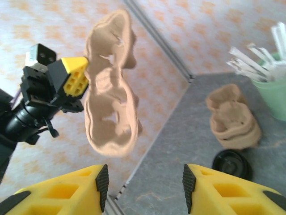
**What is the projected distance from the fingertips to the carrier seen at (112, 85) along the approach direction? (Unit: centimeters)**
16.3

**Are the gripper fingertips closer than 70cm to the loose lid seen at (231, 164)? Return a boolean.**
True

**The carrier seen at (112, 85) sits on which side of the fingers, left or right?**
left

